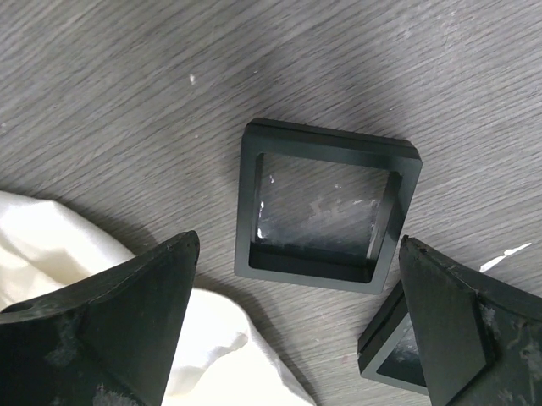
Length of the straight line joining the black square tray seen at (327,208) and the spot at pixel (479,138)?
approx. 2.8 inches
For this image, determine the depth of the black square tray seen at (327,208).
approx. 6.8 inches
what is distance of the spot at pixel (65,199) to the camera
approx. 7.5 inches
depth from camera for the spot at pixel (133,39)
approx. 5.8 inches
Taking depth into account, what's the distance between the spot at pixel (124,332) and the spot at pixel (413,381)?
approx. 6.5 inches
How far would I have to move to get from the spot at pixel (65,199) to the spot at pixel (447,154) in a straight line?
approx. 7.2 inches
